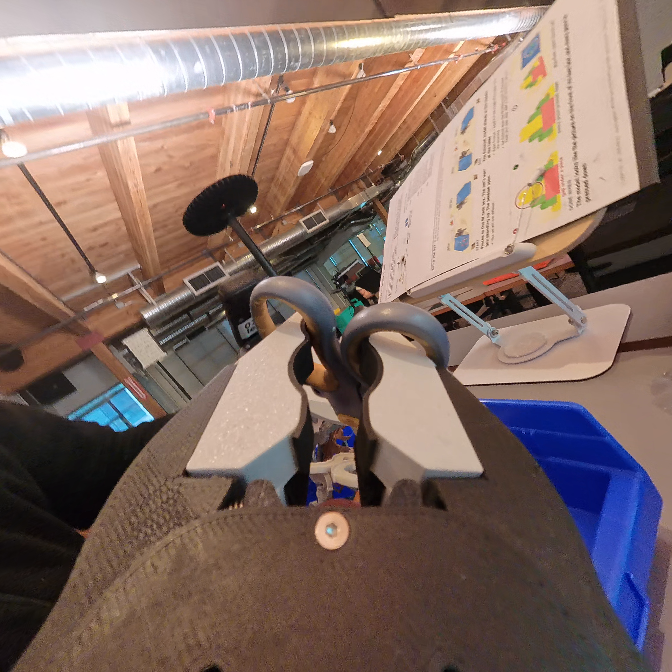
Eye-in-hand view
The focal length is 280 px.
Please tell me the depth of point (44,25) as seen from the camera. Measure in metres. 0.83
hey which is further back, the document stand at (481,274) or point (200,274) point (200,274)
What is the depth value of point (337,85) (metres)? 2.81
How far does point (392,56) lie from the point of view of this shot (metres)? 3.71
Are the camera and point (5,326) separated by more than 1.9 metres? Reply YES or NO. YES
